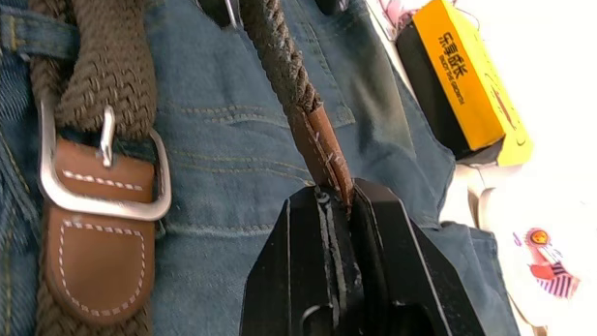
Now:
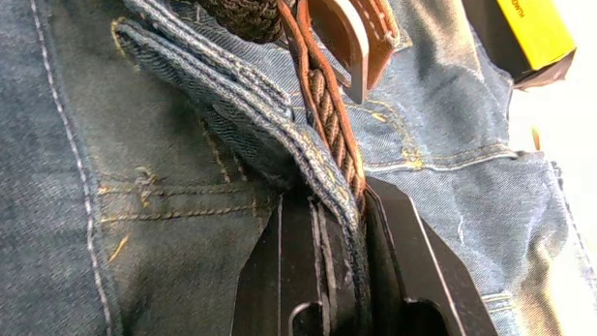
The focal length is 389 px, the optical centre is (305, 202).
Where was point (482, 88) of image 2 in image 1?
[413, 165]
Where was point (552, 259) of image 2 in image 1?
hidden
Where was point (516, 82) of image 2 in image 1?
[457, 159]
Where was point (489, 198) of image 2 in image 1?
hidden
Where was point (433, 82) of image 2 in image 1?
[371, 156]
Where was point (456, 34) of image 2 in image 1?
[392, 116]
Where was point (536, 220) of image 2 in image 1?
hidden
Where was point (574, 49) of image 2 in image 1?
[503, 136]
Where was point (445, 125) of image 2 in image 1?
hidden
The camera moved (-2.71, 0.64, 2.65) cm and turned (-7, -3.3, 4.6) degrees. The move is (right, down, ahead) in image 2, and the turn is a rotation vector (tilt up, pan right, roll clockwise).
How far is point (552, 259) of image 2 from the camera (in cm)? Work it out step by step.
Match in image 1: hidden, so can't triangulate
Depth: about 28.1 cm
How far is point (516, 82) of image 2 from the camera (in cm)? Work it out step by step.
Match in image 1: (457, 159)
Lens distortion: small
Without the rotation = (457, 159) rotated by (7, 3.3, -4.6) degrees = (481, 95)
Shift in x = 481 - 516 = -35 px
Pixels from centre = 481 - 305 = 176 px
Depth = (focal length * move right - pixels from centre * move ahead) / shift = (389 * (-2.71) - 176 * 2.65) / (-35) = (-1054.19 - 466.4) / (-35) = -1520.59 / (-35) = 43.4 cm
